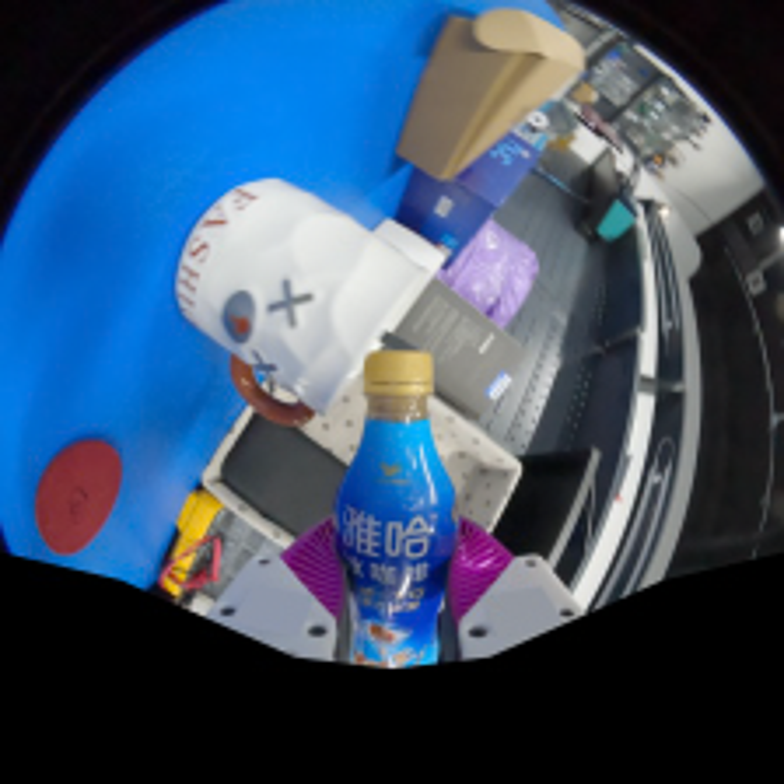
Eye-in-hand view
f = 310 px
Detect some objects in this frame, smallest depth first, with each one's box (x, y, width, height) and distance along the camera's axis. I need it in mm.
1. white cartoon head container: [175, 178, 269, 249]; 93 mm
2. purple plastic package: [448, 518, 66, 105]; 94 mm
3. brown ring: [231, 354, 84, 73]; 173 mm
4. yellow plastic object: [161, 490, 63, 108]; 272 mm
5. dark blue box: [396, 133, 146, 126]; 320 mm
6. gray box: [385, 280, 140, 140]; 445 mm
7. purple plastic package: [438, 220, 101, 109]; 468 mm

